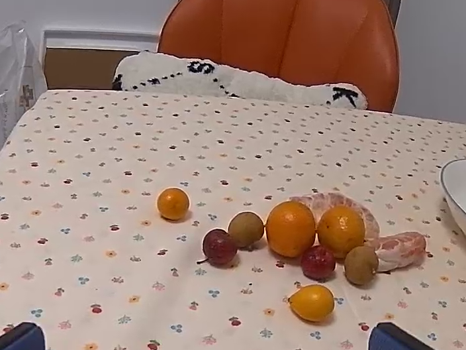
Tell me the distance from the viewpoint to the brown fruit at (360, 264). 35cm
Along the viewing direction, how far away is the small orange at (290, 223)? 36cm
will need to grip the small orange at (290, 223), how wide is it 4cm
